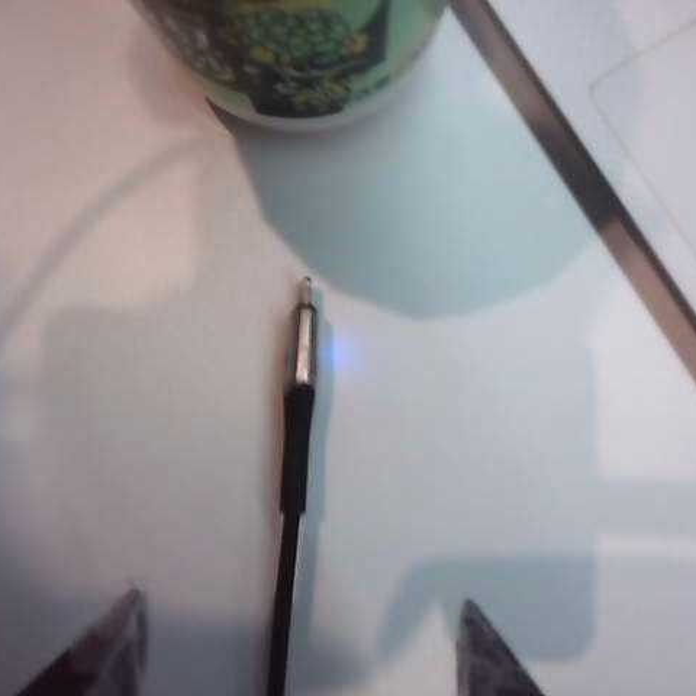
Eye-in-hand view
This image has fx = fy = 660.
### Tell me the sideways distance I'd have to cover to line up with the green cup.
0.7 cm left

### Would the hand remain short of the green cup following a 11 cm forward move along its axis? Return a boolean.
false

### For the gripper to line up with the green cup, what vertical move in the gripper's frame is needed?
6.2 cm up

